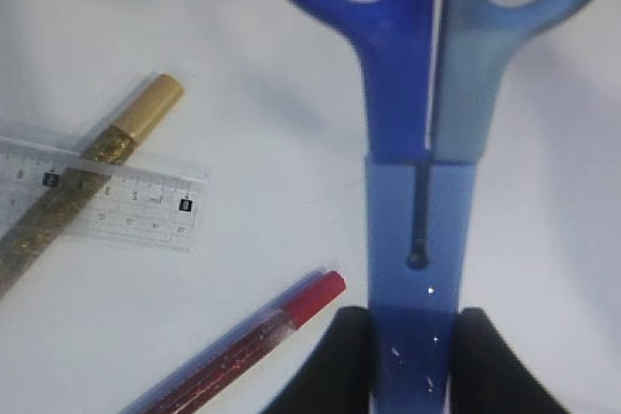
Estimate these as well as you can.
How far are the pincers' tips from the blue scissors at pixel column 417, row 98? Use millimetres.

54 millimetres

